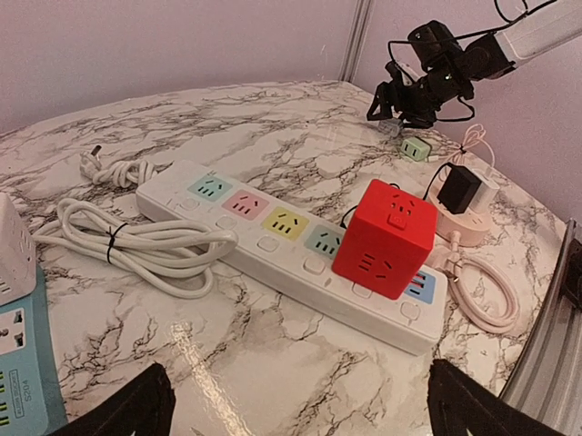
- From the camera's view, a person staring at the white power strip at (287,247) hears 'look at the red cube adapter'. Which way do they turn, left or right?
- Right
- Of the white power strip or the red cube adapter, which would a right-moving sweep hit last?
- The red cube adapter
